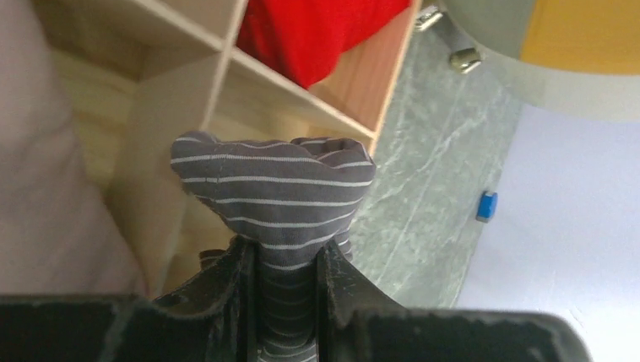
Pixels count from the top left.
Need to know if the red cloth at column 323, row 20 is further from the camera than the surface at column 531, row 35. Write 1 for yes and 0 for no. 0
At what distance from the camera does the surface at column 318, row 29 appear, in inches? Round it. Roughly 6 inches from the viewpoint.
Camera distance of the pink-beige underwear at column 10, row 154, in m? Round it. Somewhere near 0.08 metres.
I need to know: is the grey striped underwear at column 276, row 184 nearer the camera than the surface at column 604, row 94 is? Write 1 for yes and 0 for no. 1
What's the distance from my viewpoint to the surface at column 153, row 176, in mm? About 125 millimetres from the camera.
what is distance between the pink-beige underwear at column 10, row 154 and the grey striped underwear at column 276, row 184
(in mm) Estimated: 63 millimetres.
